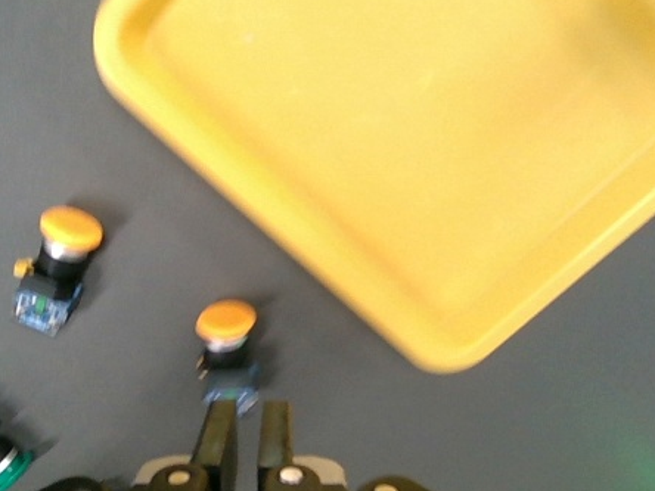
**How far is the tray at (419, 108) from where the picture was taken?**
It's roughly 37.3 cm from the lens.

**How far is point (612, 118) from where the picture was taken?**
It's roughly 39.6 cm from the lens.

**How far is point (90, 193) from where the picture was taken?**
It's roughly 36.0 cm from the lens.

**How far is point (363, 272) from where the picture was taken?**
It's roughly 38.8 cm from the lens.

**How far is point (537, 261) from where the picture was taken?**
It's roughly 41.3 cm from the lens.

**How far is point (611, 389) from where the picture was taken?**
It's roughly 47.7 cm from the lens.

